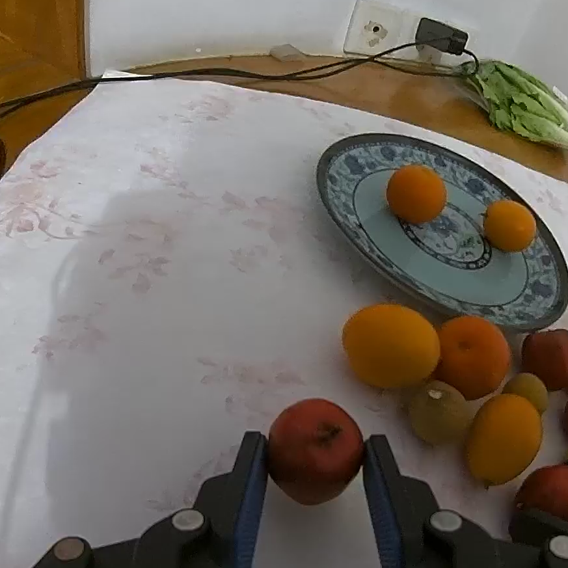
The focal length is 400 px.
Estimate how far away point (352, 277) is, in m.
0.196
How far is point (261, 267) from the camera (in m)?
0.186
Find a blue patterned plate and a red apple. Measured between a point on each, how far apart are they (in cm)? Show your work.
Blue patterned plate: pixel (442, 260), depth ≈ 21.6 cm
Red apple: pixel (315, 448), depth ≈ 10.4 cm
Difference in the image plane ≈ 10.5 cm
Depth difference = 21.6 − 10.4 = 11.2 cm
Total distance = √(difference in the image plane² + depth difference²) = √(10.5² + 11.2²) = 15.4 cm
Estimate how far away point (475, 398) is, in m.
0.156
